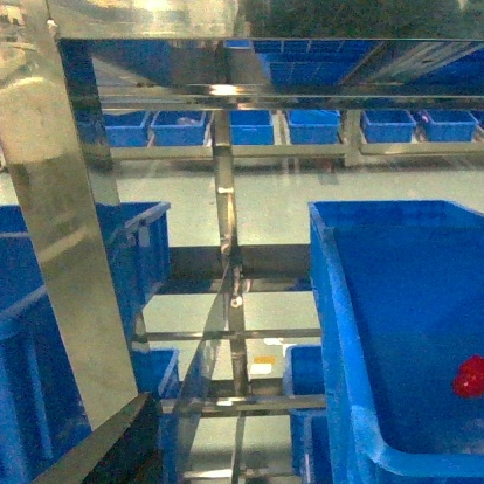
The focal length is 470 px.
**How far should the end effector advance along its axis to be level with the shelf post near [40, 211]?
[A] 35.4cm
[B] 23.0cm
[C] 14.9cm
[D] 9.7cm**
C

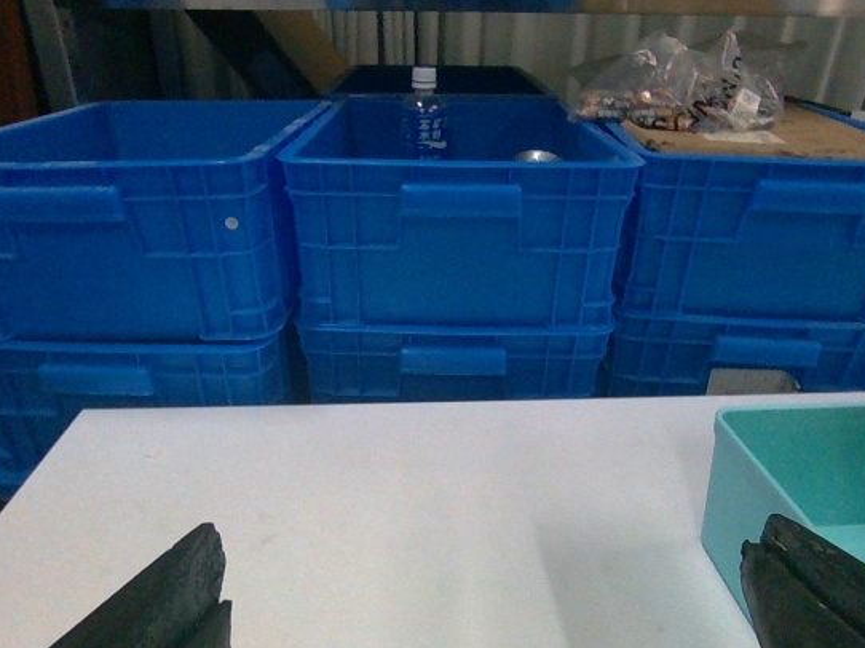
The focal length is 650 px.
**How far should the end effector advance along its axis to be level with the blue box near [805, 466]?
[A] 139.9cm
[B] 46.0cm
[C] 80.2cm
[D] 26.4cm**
D

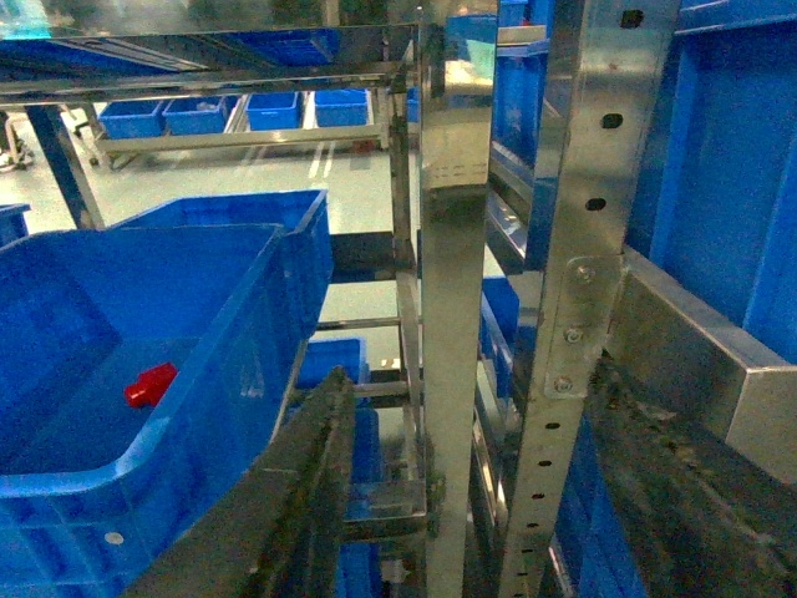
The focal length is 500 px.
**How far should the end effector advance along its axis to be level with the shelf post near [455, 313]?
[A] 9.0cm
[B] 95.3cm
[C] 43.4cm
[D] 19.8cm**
D

